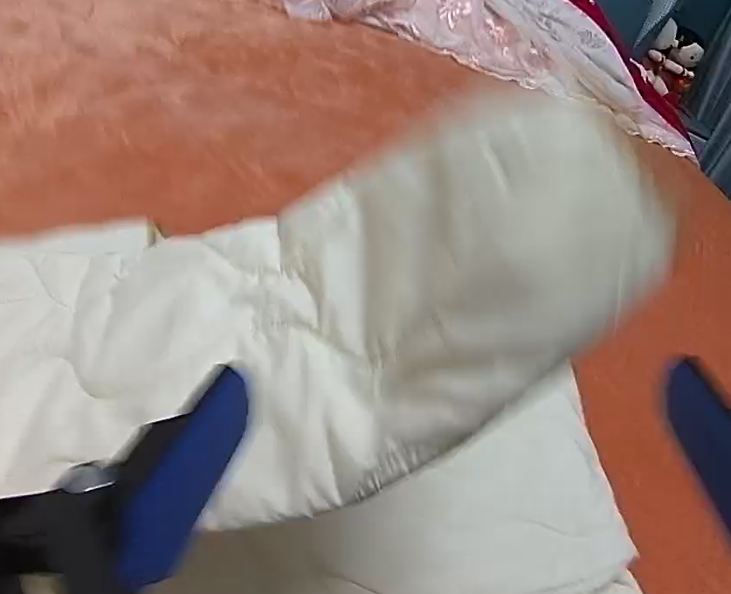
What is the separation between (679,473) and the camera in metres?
0.419

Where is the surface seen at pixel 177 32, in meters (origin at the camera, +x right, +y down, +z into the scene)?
(-0.310, -0.394, 0.731)

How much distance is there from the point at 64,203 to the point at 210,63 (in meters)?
0.377

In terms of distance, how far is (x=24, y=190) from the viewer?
1.337 ft

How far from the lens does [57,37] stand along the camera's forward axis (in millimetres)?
597

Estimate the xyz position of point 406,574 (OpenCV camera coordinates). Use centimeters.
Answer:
(1.7, 16.1, 28.1)

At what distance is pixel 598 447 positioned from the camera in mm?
420

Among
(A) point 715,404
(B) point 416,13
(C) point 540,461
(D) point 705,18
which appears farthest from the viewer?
(D) point 705,18

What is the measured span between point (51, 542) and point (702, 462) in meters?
0.113

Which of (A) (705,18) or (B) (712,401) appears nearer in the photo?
(B) (712,401)

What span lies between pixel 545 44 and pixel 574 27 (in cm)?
12.6

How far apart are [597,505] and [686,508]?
136 mm

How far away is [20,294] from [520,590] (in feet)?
1.201

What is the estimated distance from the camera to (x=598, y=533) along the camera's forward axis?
31.9cm

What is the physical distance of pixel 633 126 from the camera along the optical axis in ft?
3.951

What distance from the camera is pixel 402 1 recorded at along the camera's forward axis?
3.443 feet

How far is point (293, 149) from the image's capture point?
60.3 centimetres

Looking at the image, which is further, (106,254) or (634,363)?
(634,363)

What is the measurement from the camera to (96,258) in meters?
0.355

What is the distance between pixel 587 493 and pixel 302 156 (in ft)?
1.500

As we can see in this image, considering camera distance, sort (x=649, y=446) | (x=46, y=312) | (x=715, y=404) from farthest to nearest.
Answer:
(x=649, y=446)
(x=46, y=312)
(x=715, y=404)

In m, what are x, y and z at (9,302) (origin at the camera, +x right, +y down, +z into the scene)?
(-0.240, 0.015, 0.303)

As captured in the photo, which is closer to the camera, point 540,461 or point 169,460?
point 169,460
